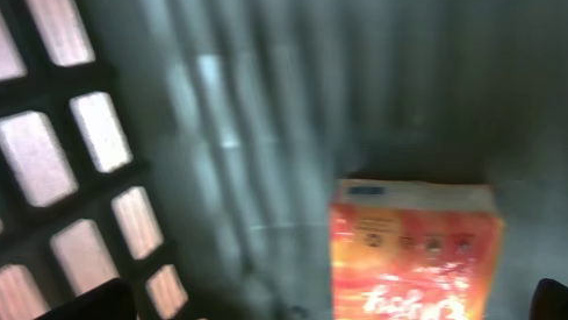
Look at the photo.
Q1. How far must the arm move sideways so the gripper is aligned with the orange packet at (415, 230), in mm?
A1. It comes to 27 mm right.

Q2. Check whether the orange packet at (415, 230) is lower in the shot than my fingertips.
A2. No.

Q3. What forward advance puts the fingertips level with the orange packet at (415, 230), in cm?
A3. About 2.0 cm.

